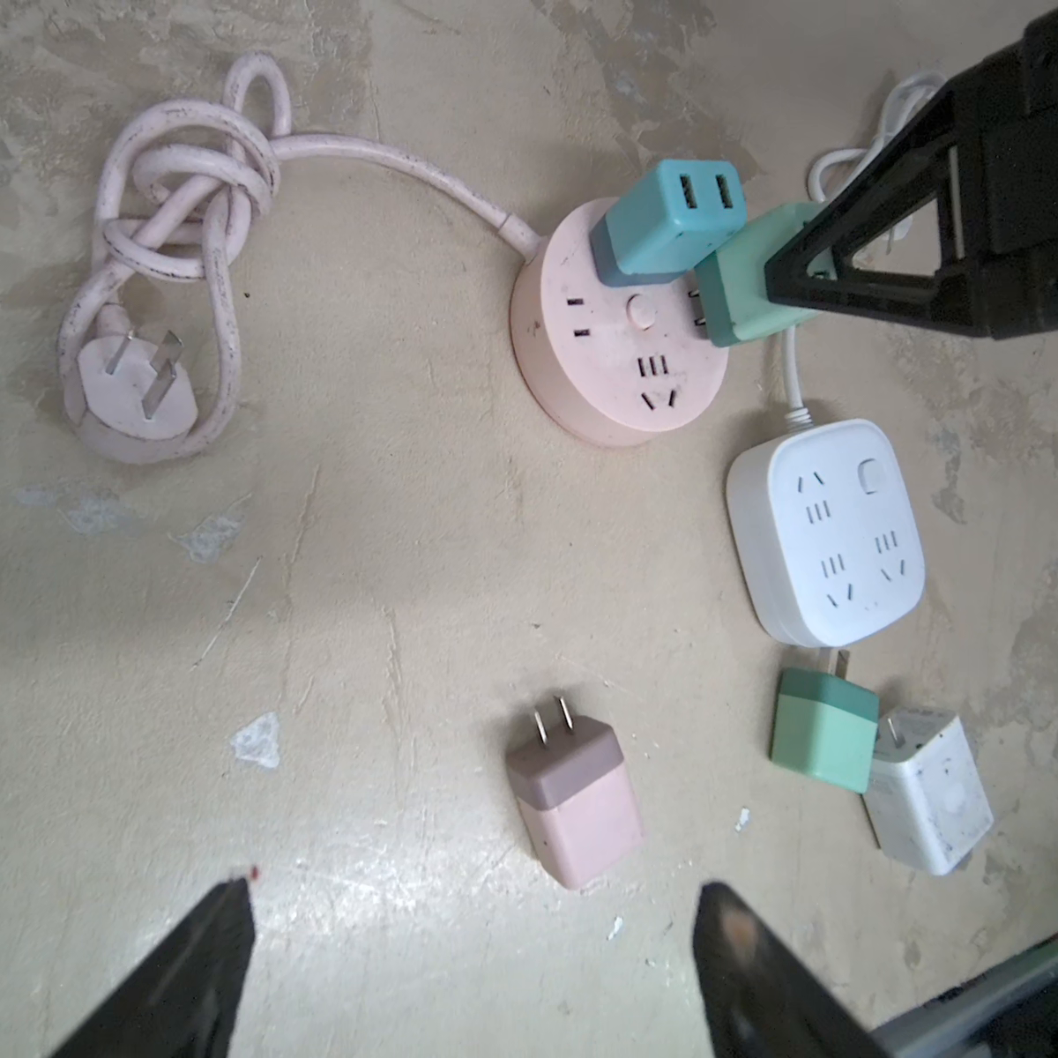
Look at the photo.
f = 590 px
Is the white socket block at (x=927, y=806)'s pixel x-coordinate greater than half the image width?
yes
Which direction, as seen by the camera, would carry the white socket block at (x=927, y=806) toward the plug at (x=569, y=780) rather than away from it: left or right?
left
